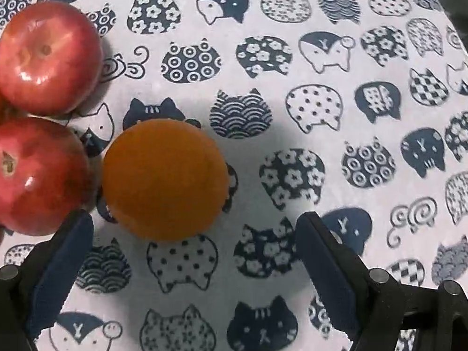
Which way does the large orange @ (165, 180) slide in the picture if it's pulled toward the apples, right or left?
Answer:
left
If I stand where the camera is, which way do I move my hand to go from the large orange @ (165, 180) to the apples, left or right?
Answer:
left
